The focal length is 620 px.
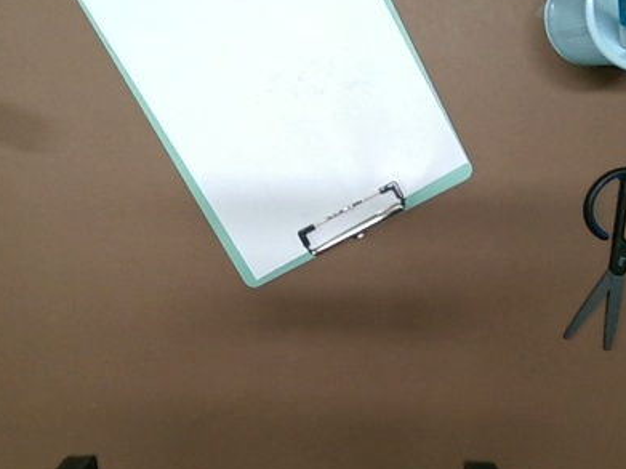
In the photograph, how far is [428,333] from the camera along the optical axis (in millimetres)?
559

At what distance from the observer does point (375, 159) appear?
1.718ft

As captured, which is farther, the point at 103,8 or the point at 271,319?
the point at 271,319

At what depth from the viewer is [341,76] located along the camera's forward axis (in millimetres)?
511

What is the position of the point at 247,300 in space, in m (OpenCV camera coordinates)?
(-0.059, 0.060, 0.563)

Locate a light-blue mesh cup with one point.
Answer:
(570,16)

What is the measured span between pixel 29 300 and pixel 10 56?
0.709 ft

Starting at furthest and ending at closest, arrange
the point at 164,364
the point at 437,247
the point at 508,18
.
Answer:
the point at 164,364 > the point at 437,247 > the point at 508,18

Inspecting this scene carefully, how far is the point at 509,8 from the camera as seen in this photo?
49.3 centimetres

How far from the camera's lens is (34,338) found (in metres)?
0.585

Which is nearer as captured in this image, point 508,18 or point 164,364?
point 508,18

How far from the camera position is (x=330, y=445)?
0.591 metres

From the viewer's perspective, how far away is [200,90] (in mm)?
521

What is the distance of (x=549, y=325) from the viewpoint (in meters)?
0.550

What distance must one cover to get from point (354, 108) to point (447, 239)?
0.454ft

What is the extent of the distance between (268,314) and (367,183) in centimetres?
15.0

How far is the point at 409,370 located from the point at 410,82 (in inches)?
10.14

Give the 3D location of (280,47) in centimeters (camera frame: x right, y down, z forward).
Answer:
(-2.6, -15.2, 50.9)
